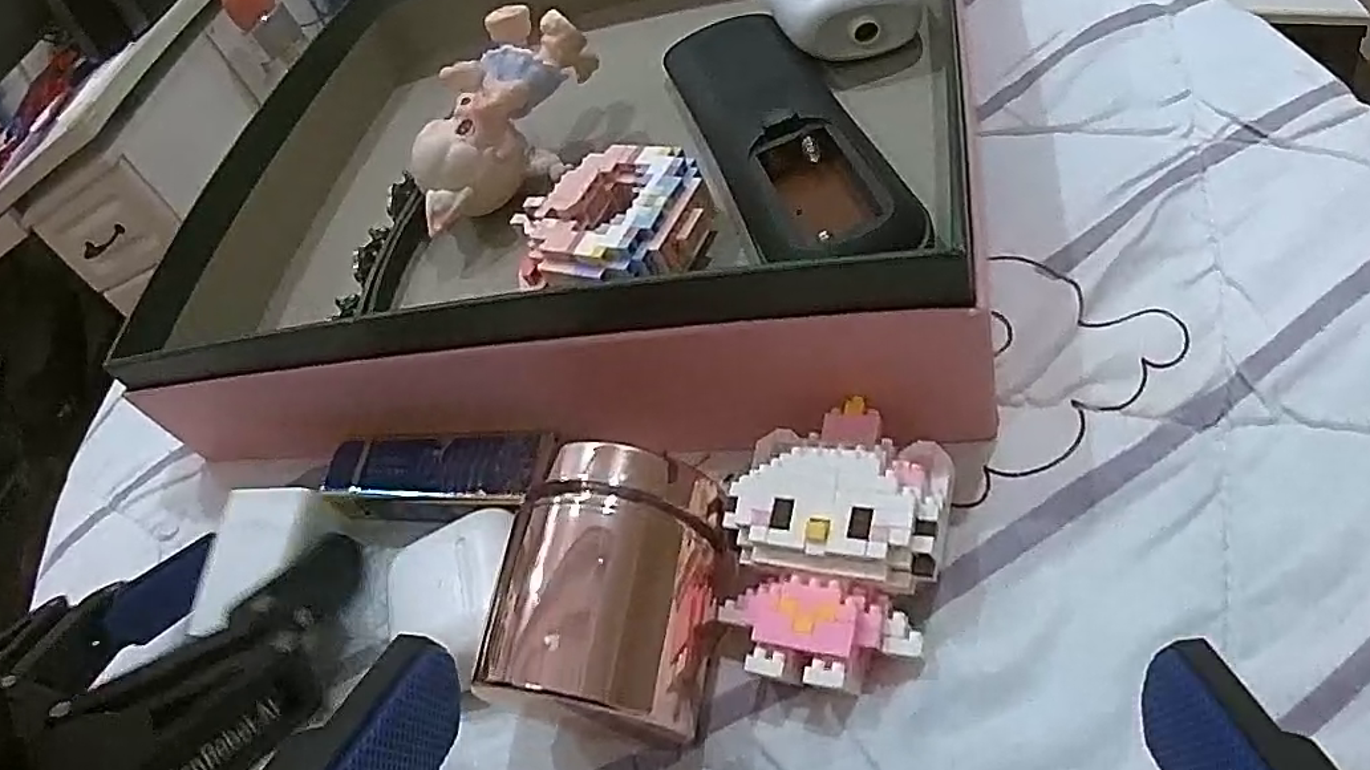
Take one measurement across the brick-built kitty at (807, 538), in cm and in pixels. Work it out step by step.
True span ≈ 4.3 cm
Edge pixels: (725, 524), (940, 561)
Span in pixels = sqrt((940 - 725)^2 + (561 - 524)^2) = 218 px
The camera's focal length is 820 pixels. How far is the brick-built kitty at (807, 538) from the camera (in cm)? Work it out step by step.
Distance from the camera = focal length * true span / span in pixels = 820 * 4.3 / 218 = 16.2 cm
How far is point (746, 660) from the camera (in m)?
0.154
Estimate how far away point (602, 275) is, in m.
0.211
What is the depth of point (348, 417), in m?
0.208
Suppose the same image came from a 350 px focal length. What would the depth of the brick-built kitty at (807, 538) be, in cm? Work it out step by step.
Distance from the camera = focal length * true span / span in pixels = 350 * 4.3 / 218 = 6.9 cm
